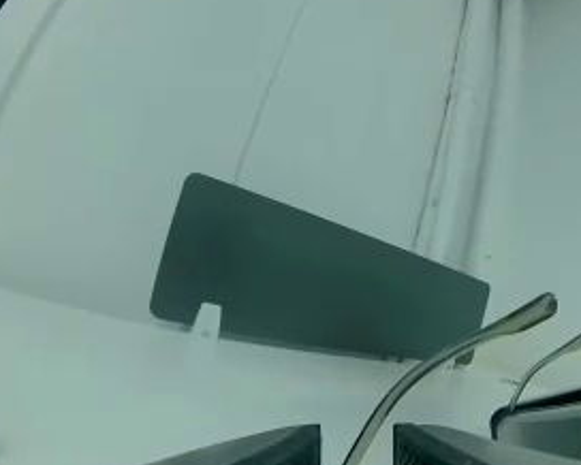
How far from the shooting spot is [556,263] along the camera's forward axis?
782 mm

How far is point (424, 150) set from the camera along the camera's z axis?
35.35 inches

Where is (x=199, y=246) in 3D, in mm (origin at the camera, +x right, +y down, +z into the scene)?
(-147, 21, 528)

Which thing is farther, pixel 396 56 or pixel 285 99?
pixel 396 56

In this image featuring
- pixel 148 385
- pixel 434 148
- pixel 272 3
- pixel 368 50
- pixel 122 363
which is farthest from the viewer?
pixel 434 148

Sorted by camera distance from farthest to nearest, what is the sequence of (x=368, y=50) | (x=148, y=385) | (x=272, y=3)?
(x=368, y=50)
(x=272, y=3)
(x=148, y=385)

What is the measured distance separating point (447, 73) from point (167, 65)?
847 mm

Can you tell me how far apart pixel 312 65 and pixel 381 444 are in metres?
0.797

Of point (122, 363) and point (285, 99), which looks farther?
point (285, 99)

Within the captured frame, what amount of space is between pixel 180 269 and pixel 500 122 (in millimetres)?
1119

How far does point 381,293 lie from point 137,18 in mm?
777

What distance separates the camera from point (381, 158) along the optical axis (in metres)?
0.835

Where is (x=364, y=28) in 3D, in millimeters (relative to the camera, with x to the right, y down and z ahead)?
(184, -579, 828)

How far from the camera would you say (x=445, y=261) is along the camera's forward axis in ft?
2.605

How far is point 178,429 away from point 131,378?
4.05 inches

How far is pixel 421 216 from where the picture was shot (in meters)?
0.879

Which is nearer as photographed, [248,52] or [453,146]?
[248,52]

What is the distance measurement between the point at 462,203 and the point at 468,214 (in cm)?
4.5

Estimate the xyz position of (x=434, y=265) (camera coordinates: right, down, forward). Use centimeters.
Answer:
(34.4, 7.6, 72.0)

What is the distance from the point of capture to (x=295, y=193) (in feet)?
2.417

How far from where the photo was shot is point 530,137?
38.13 inches

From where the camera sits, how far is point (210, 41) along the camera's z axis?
670 millimetres

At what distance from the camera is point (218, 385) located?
0.347 meters
